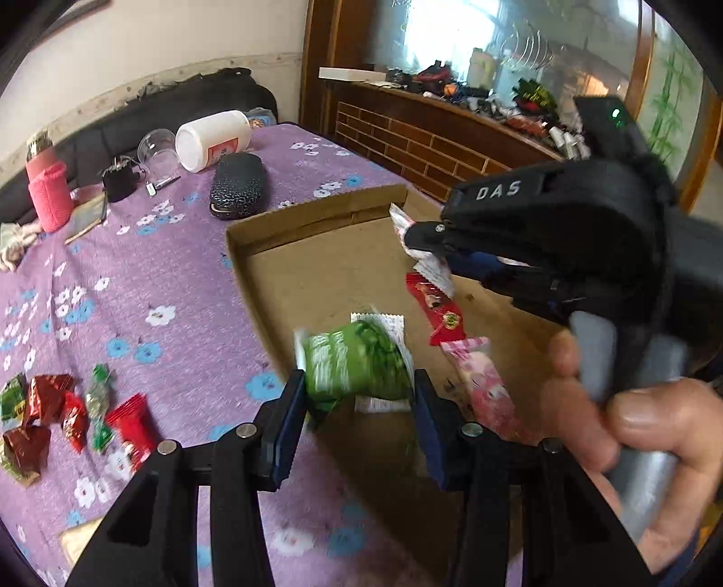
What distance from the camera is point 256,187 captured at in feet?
0.901

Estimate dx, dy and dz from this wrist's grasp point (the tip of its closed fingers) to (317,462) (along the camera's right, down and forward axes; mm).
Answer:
(-24, 57, 11)

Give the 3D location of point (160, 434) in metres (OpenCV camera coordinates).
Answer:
(-0.128, 0.084, 0.129)

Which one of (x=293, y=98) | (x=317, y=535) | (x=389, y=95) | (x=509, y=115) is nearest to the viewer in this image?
(x=317, y=535)

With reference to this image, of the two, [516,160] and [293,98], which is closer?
[516,160]

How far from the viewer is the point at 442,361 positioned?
193 millimetres

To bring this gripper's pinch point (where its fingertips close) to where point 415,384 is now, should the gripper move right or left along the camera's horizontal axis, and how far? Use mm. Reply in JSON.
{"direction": "right", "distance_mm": 23}

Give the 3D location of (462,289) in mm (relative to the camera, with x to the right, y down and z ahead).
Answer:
(97, -13, 248)

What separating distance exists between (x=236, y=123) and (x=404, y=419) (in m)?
0.460

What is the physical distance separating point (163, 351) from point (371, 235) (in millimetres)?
223

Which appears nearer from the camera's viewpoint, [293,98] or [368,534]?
[368,534]

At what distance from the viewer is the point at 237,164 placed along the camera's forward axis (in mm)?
298

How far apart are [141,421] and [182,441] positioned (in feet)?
0.099

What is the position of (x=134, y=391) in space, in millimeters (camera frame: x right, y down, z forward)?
(-159, 62, 141)

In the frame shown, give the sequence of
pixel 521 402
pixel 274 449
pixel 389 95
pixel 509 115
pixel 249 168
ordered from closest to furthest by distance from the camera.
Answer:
1. pixel 274 449
2. pixel 521 402
3. pixel 249 168
4. pixel 509 115
5. pixel 389 95

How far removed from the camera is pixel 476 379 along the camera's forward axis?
6.62 inches

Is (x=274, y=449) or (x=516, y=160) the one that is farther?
(x=516, y=160)

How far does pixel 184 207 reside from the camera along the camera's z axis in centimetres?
28.6

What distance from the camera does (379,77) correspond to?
3.085 ft

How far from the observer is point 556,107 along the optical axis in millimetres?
513

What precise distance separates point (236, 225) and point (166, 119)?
1291 mm

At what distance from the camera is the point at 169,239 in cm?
24.4

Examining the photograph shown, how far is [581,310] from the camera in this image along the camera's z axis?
0.083 metres

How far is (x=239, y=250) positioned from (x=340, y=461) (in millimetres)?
189

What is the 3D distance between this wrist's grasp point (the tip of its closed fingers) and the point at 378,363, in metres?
0.030

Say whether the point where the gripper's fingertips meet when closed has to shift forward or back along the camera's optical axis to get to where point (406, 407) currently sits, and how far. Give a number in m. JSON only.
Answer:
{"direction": "forward", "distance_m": 0.035}

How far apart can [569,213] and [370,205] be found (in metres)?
0.244
